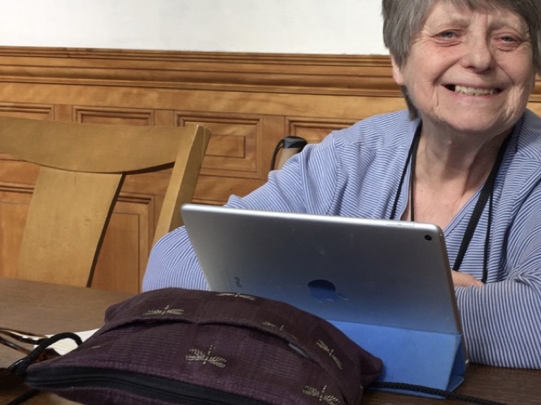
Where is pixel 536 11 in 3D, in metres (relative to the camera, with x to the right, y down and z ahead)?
(0.39, -0.28, 1.28)

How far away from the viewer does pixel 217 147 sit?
2.67 metres

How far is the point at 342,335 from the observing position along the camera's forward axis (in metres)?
0.82

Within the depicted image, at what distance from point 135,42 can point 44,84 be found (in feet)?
1.26

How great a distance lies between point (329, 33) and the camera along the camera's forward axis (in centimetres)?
246

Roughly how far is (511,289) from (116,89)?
78.2 inches

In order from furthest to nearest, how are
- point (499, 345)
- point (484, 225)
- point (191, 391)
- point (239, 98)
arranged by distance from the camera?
point (239, 98)
point (484, 225)
point (499, 345)
point (191, 391)

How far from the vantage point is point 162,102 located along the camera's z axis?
2.73 m

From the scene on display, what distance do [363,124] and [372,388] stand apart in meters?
0.72

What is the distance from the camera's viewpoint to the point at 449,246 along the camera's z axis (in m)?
1.29

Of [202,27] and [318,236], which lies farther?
[202,27]

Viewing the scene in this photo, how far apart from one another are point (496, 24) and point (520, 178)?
0.75ft

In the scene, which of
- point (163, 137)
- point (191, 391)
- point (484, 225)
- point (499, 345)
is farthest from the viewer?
point (163, 137)

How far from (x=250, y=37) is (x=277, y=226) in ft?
5.98

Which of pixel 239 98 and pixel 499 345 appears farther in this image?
pixel 239 98

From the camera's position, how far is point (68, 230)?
157 cm

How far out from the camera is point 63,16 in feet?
9.29

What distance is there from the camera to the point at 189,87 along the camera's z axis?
2.67m

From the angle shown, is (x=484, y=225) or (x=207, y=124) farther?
(x=207, y=124)

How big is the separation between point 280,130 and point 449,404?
181cm

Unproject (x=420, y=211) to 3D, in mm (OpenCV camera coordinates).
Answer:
(235, 13, 1384)

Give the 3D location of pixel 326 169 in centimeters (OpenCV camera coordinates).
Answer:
(9, -5, 143)

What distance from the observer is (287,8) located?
8.19ft
